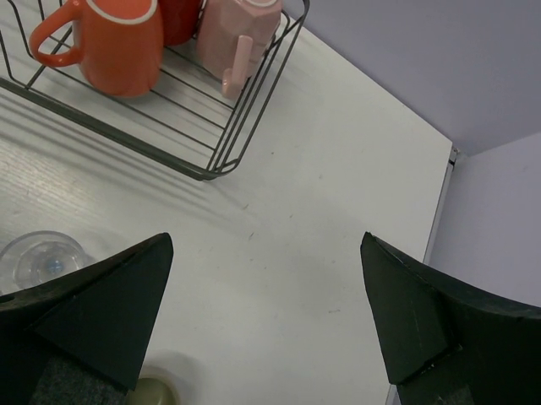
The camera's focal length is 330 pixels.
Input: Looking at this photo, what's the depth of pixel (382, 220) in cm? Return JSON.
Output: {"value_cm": 49.9}
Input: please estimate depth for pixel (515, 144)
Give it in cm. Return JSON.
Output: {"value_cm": 53.3}
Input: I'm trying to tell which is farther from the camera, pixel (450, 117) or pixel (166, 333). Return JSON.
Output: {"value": "pixel (450, 117)"}
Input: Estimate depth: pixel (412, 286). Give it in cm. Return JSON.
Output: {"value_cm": 9.2}
